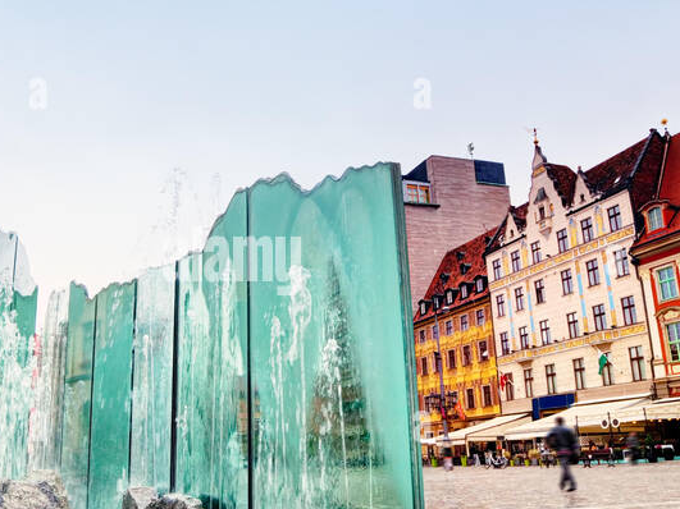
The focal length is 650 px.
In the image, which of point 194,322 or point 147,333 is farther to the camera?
point 147,333

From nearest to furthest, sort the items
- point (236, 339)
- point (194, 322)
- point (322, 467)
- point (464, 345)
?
point (322, 467) → point (236, 339) → point (194, 322) → point (464, 345)

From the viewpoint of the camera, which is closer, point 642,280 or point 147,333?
point 147,333

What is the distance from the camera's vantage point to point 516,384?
42014 millimetres

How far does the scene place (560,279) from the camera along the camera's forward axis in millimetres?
41195

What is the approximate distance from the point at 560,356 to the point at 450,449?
35.2 feet

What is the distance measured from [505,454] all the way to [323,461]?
3690cm

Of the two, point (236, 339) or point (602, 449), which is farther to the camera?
point (602, 449)

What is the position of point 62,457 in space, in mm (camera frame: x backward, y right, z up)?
(-11874, -5575, -4066)

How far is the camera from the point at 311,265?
5.48 meters

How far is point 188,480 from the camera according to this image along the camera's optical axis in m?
8.25

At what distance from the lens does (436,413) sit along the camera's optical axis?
47.6m

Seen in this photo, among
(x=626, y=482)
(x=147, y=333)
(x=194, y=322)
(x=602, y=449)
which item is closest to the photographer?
(x=194, y=322)

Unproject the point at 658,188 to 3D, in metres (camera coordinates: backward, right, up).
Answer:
(-38.66, 16.43, 3.16)

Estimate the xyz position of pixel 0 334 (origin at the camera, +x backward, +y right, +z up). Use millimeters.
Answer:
(-7847, -4484, -1054)

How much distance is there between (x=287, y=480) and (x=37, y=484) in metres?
3.08

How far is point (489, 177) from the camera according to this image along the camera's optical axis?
2613 inches

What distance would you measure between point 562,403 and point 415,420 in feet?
115

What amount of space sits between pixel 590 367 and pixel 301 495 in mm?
35306

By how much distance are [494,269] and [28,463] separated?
123 feet

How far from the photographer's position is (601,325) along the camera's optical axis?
38024 mm

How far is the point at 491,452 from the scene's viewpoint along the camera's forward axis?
40.4 metres

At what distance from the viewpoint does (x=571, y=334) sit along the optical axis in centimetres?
3926
